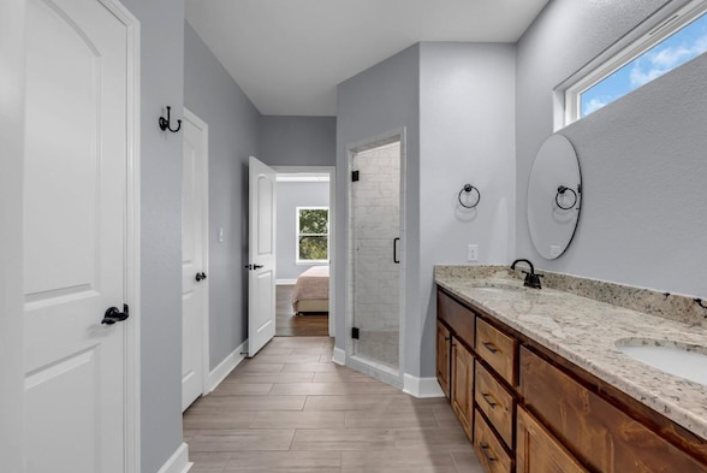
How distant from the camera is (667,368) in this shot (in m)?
0.91

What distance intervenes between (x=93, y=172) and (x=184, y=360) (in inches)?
62.2

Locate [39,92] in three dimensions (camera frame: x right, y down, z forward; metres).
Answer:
(-0.93, -0.43, 0.98)

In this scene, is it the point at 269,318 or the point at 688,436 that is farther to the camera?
the point at 269,318

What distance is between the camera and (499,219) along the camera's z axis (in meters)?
2.45

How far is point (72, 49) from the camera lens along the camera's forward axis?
1.09m

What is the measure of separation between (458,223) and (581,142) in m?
0.94

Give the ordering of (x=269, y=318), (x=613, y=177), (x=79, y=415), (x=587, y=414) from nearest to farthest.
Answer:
1. (x=587, y=414)
2. (x=79, y=415)
3. (x=613, y=177)
4. (x=269, y=318)

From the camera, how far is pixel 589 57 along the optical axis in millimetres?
1673

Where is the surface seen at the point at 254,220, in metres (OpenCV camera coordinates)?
(-1.01, -0.16, 3.31)

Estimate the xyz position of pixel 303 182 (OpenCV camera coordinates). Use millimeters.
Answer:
(-1238, -1366, 8114)

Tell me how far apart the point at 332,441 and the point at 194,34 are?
2931 millimetres

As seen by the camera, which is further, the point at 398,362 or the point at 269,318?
the point at 269,318

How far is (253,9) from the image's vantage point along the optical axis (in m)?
2.15

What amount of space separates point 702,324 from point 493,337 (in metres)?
0.69

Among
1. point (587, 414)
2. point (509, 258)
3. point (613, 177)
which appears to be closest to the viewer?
point (587, 414)

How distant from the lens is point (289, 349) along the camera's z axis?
349 cm

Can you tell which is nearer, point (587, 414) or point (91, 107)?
point (587, 414)

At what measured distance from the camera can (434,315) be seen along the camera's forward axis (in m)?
2.45

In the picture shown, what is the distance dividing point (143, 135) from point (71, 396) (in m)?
1.02

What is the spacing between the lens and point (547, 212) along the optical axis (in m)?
2.00

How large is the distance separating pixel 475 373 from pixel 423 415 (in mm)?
766

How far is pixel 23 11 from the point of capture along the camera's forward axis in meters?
0.58
